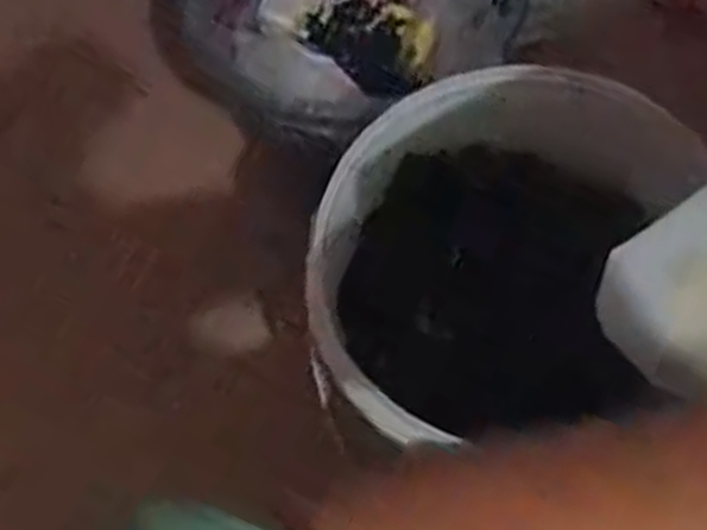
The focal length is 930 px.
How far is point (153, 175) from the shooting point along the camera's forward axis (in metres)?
0.995

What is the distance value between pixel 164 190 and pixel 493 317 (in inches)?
16.45

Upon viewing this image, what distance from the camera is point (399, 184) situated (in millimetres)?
708

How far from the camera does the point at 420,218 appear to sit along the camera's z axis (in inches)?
28.54

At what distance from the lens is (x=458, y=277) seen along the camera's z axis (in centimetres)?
75.4

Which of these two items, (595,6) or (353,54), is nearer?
(353,54)

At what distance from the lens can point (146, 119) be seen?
3.203 ft

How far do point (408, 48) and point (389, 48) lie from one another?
2.0cm

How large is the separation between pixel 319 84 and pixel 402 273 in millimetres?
210

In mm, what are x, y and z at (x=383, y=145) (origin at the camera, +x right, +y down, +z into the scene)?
(22, -84, 658)

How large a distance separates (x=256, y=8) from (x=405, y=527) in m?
0.676

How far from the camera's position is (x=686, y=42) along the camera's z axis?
3.265ft

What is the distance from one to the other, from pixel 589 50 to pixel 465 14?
24.6cm

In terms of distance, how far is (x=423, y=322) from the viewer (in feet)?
2.466

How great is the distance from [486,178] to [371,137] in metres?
0.125

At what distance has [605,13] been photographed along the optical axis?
100.0 cm

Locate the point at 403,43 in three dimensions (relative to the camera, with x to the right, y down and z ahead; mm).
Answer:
(48, -204, 860)

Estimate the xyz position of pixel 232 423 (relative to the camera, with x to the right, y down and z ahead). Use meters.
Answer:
(-0.120, 0.161, 0.962)

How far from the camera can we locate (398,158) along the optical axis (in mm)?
697
